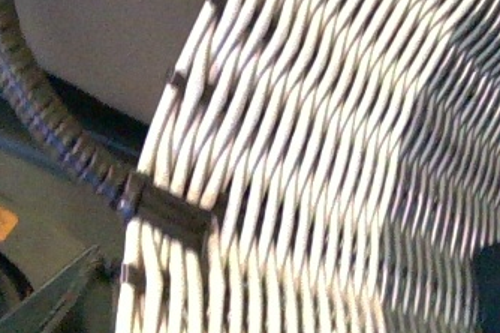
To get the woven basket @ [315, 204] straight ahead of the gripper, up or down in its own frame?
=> Move down.
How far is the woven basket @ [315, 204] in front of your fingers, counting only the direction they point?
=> I'd say 4.3 inches.
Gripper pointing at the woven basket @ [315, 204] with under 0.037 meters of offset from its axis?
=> No.
